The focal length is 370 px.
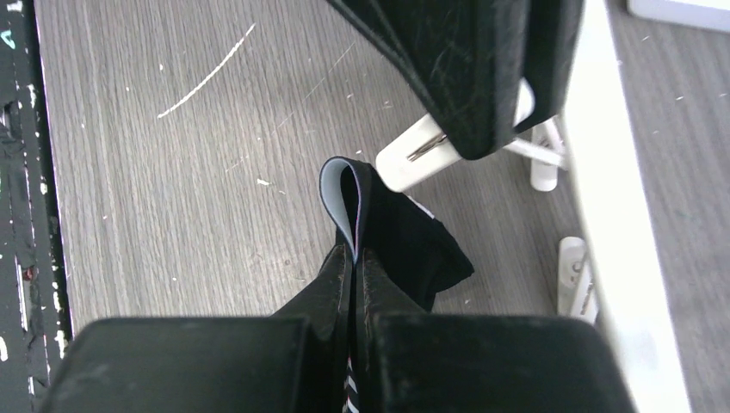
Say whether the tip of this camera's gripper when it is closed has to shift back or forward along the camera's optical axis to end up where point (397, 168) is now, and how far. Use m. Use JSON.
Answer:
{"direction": "back", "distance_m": 0.033}

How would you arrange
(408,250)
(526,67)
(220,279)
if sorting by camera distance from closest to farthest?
(526,67)
(408,250)
(220,279)

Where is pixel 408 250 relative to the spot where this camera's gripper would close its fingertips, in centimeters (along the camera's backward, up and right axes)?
(-3.3, -0.1, 2.6)

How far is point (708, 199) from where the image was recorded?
218 millimetres

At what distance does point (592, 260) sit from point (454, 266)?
119mm

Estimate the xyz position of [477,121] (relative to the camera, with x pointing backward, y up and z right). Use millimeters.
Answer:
(-79, 19, 25)

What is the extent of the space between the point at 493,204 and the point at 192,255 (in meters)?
0.172

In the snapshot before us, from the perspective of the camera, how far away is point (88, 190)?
8.18 inches

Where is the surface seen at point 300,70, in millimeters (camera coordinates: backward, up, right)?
(-221, 84, -35)

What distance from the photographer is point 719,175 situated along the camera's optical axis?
22.0cm

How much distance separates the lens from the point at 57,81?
215 mm

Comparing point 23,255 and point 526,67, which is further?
point 23,255

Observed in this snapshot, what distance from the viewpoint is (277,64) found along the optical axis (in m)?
0.221

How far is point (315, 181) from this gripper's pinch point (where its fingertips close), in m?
0.076

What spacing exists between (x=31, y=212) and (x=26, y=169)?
0.025 meters

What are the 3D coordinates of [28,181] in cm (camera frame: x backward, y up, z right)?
(-20.7, 1.6, -18.6)

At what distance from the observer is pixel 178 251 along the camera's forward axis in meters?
0.205

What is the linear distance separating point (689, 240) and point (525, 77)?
0.208 metres

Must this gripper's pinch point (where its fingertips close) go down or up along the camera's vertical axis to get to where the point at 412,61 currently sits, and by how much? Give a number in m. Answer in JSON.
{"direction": "up", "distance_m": 0.052}

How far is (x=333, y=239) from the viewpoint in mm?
208

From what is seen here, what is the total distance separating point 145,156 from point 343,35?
0.446ft

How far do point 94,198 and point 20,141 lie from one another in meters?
0.055

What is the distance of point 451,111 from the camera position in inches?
3.25

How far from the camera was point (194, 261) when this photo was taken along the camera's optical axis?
205 millimetres

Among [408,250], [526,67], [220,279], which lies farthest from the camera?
[220,279]

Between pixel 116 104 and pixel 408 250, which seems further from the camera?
pixel 116 104

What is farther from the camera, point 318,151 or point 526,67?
point 318,151
